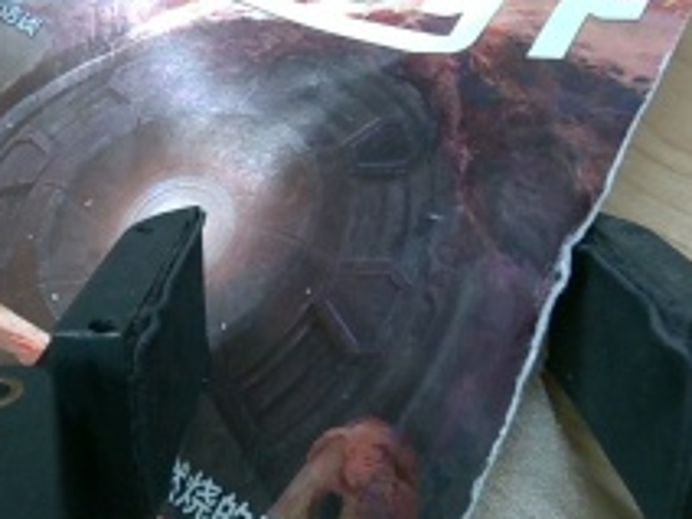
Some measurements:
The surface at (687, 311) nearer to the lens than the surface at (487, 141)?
Yep
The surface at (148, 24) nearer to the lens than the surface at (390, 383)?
Nope
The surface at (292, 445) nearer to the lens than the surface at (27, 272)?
Yep
